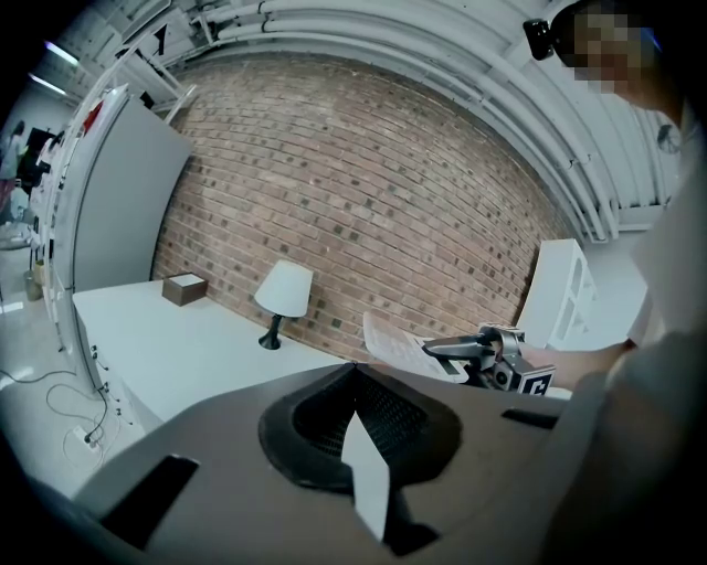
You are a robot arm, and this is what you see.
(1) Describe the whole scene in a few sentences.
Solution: A wide-angle view shows a room with a brick wall and white pipes running along the ceiling. A white surface holds a small lamp and a box, with a tall grey cabinet to the left. On the right, a person is holding a gripper device near some printed paper, and part of the camera's own gripper fills the bottom of the view.
(2) How far does the camera sit from point column 465, row 231 in millimetres? Roughly is fine. Just the number.
Solution: 793
(3) Along the viewing direction, how far away is the point near column 389, row 345 in millimetres? Roughly is fine. Just the number.
Solution: 192
(4) Looking at this photo, what's the depth of point column 453, row 166 in millimetres? Roughly is fine. Just the number.
Solution: 747
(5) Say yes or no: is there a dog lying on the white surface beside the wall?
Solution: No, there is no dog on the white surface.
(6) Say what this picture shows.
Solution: It shows a fisheye view from a gripper of a white surface with a lamp and a box in front of a brick wall, with a person on the right using another gripper.
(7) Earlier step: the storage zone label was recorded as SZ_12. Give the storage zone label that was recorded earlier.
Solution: The recorded storage zone label was SZ_12.
